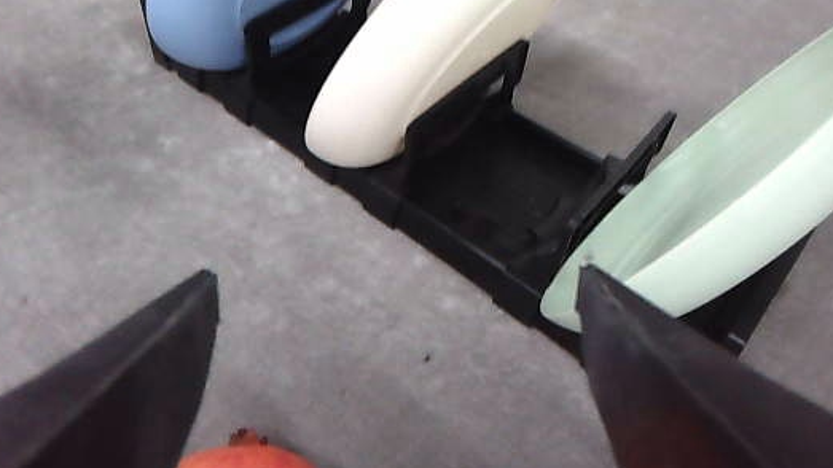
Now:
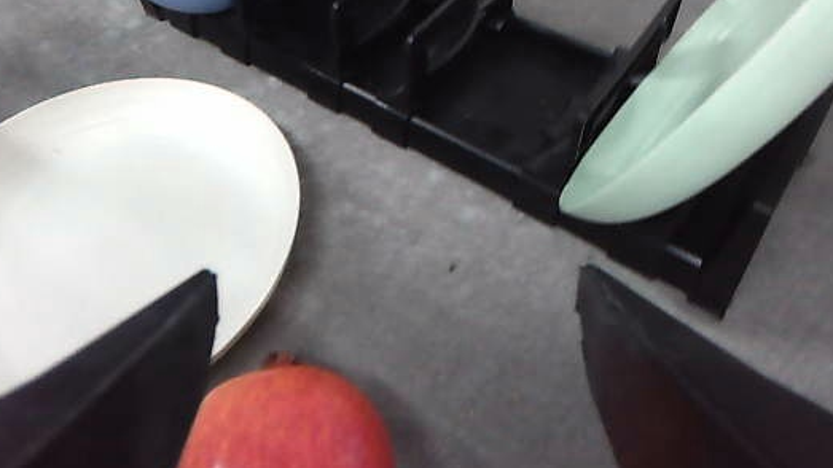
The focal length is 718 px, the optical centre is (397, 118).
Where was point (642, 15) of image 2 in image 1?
[635, 124]
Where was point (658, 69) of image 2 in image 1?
[646, 181]
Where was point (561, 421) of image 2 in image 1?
out of view
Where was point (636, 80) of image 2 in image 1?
[624, 190]
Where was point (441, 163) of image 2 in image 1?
[428, 248]
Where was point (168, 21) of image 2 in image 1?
[175, 72]
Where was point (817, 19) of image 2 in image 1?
[806, 175]
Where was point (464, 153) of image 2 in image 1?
[451, 242]
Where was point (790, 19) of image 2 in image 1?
[780, 172]
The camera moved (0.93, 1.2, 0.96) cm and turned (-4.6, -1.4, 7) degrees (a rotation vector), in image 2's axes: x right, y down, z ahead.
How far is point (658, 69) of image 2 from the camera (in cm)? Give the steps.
Same point in image 1: (646, 181)
Lens distortion: small
With the camera's turn undone = (646, 181) rotated by (4.6, 1.4, -7) degrees = (668, 92)
Disparity in y = 92 - 69 = 23 px
Pixels from centre = 92 - 118 = -26 px
Depth = (focal length * move down - pixels from centre * move ahead) / disparity = (718 * 1.2 - (-26) * 0.96) / 23 = (861.6 - (-24.96)) / 23 = 886.56 / 23 = 38.5 cm
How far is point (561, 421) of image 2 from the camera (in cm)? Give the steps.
Same point in image 1: out of view, so can't triangulate
Depth: about 29.6 cm
